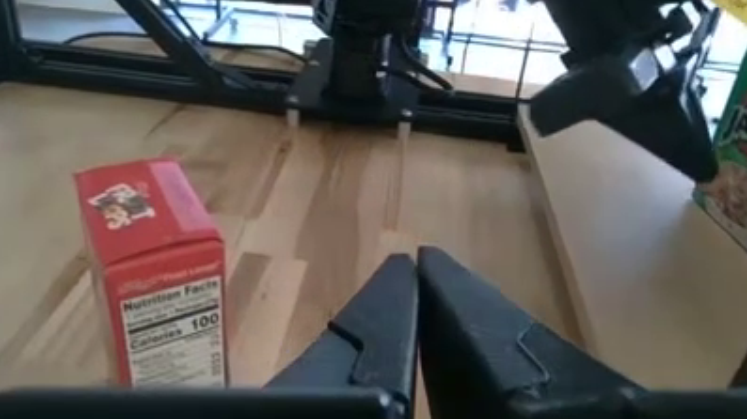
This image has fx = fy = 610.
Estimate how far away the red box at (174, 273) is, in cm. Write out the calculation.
True size: about 4.4 cm
Opposite edges: (96, 288), (224, 265)
Apparent size = sqrt((224 - 96)^2 + (288 - 265)^2) = 130 px
Distance = focal length * true size / apparent size = 610 * 4.4 / 130 = 20.6 cm
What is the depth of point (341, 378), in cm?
6.1
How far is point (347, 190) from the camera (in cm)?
48.9
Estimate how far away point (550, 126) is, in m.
0.295
